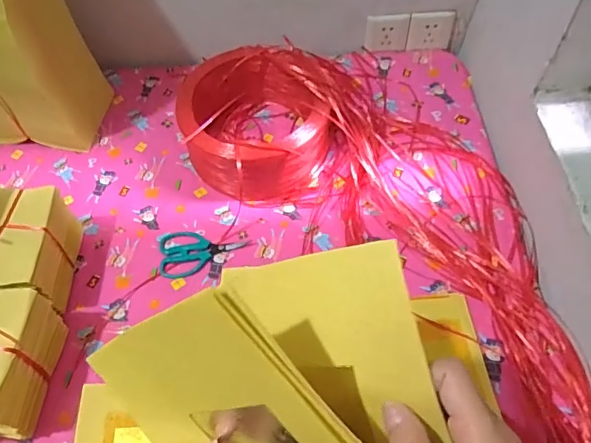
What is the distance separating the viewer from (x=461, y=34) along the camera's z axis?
3.311 ft

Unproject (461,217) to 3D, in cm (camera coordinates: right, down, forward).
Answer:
(27.4, -0.6, 80.8)

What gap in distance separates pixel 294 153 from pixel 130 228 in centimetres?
30.9

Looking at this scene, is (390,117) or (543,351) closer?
(543,351)

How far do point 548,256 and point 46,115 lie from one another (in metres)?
0.851

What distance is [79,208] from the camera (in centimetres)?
82.9

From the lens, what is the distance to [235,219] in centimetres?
79.5

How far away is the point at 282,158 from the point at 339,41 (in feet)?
1.239

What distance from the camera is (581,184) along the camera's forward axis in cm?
67.7

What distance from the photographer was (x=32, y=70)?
71.7 cm

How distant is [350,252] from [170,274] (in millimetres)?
529

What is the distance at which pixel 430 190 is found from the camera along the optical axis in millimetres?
831

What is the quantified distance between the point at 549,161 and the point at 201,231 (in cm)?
55.0

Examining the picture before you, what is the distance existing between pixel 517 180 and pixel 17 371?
80.9 centimetres

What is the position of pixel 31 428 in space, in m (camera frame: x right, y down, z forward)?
(-0.358, 0.280, 0.618)

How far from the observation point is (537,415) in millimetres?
620

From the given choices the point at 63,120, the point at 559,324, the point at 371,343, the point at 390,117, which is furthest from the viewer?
the point at 390,117

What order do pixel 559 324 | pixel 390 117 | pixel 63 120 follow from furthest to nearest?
pixel 390 117
pixel 63 120
pixel 559 324

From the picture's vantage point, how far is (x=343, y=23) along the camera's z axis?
94.7 cm

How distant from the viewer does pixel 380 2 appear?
0.940 m

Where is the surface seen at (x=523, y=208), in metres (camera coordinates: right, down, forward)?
(0.371, -0.021, 0.801)

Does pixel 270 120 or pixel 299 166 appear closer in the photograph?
pixel 299 166

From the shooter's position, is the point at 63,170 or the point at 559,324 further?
the point at 63,170
